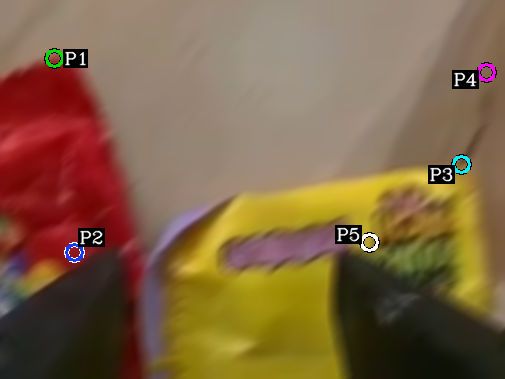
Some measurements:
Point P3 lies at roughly 14 cm from the camera.
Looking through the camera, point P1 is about 11 cm away.
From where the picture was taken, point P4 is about 15 cm away.
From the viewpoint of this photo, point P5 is 12 cm away.
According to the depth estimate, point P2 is 11 cm from the camera.
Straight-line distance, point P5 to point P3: 3 cm.
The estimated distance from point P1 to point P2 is 3 cm.
